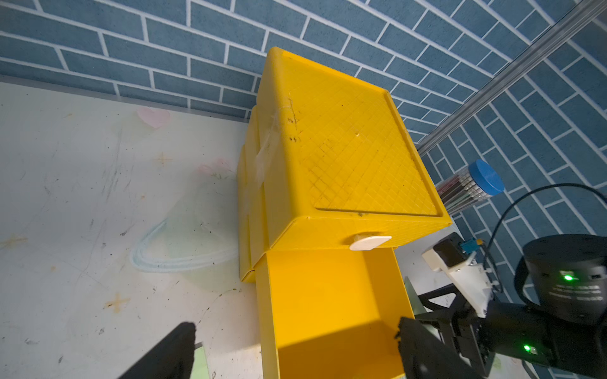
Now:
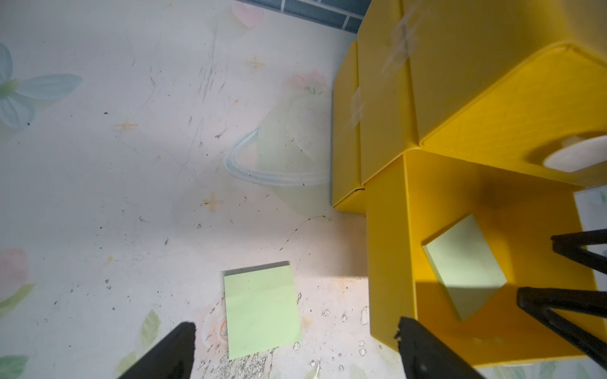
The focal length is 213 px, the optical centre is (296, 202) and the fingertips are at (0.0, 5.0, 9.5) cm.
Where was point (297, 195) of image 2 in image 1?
[208, 274]
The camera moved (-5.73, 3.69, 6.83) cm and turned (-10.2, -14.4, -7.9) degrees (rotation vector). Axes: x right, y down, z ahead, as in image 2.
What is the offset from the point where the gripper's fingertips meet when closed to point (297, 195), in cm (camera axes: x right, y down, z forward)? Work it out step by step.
Match in image 1: (208, 274)
Lens distortion: small
With the camera's turn undone = (208, 274) rotated by (10.2, 14.4, 7.9) degrees = (262, 222)
Disparity in x = 262 - 297 = -35 px
Pixels from centre = 262 - 296 = -34 px
Depth = (focal length * move right - pixels from centre * move ahead) / disparity = (213 * (-5.73) - (-34) * 6.83) / (-35) = (-1220.49 - (-232.22)) / (-35) = -988.27 / (-35) = 28.2 cm
Right of the camera = (x - centre x) * depth / focal length = (297 - 296) * 28.2 / 213 = 0.1 cm
Down from the camera = (y - centre y) * depth / focal length = (195 - 202) * 28.2 / 213 = -0.9 cm
Offset = (right, down, depth) - fingertips = (0.1, -0.9, 28.2) - (0.0, 5.0, 9.5) = (0.1, -5.9, 18.7) cm
Is that point where the fingertips would close? no
